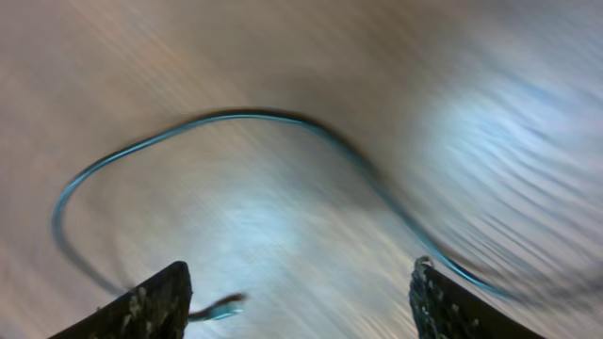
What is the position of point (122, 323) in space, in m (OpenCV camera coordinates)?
(-0.038, 0.032, 0.063)

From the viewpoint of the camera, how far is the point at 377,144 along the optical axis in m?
0.178

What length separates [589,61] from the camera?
0.142 metres

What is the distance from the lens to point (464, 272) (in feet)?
0.609

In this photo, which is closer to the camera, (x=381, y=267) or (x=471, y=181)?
(x=471, y=181)

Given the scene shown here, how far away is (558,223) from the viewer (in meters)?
0.165

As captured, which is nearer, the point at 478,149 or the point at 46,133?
the point at 478,149

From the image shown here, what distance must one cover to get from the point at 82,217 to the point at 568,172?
34.6 cm

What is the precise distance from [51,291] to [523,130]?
41.9cm

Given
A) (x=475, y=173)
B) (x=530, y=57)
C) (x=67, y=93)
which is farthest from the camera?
(x=67, y=93)

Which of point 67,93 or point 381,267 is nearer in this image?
point 381,267

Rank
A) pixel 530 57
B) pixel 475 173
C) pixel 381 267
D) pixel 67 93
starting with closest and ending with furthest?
pixel 530 57
pixel 475 173
pixel 381 267
pixel 67 93

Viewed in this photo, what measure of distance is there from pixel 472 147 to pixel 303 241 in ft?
0.388

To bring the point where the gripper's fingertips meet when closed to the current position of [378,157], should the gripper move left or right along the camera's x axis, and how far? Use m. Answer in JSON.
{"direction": "right", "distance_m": 0.045}

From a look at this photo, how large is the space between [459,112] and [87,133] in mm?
260

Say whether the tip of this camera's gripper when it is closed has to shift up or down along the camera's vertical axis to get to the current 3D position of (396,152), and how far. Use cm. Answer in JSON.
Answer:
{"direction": "up", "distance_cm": 4.4}

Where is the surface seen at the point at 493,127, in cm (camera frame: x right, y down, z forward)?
(10.0, -2.2, 16.0)

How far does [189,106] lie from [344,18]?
11.2 cm

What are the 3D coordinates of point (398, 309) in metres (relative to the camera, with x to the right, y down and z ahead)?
(0.064, 0.094, 0.205)

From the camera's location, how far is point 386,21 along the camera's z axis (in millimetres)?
159

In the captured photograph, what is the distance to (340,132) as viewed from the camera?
182 millimetres

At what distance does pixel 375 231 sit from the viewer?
0.193m

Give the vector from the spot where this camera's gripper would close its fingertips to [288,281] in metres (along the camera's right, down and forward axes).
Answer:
(-0.009, 0.047, 0.126)

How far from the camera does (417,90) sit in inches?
6.49

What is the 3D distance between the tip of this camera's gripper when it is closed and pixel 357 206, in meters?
0.104

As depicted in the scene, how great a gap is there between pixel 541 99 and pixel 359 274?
5.64 inches

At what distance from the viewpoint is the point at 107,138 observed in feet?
0.754
